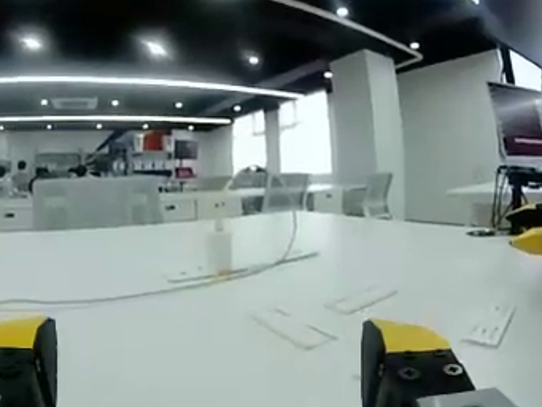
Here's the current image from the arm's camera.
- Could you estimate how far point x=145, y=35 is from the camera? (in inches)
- 140.4 inches
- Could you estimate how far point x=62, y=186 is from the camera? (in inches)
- 42.7 inches
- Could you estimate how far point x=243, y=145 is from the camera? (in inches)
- 221.6 inches
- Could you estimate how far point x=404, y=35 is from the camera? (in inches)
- 153.0 inches
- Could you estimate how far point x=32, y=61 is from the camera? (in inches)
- 135.4 inches
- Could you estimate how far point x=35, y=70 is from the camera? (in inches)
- 145.0 inches
